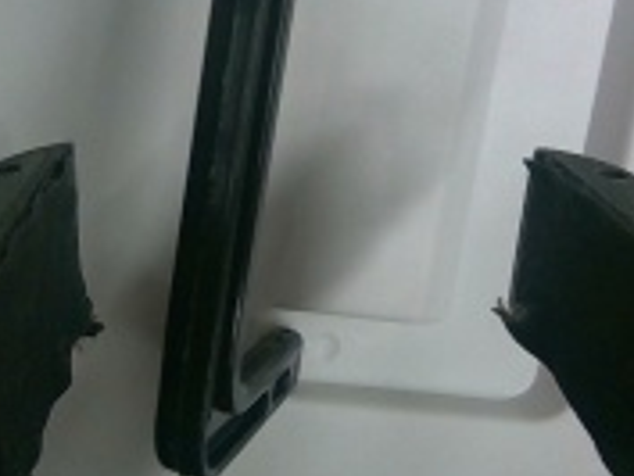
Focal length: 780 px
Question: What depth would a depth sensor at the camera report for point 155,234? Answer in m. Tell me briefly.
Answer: 0.134 m, roughly.

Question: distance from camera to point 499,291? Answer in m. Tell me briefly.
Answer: It's roughly 0.150 m from the lens.

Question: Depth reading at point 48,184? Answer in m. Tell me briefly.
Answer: It's 0.088 m away.

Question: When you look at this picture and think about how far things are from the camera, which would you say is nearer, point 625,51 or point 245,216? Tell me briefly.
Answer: Point 245,216 is closer.

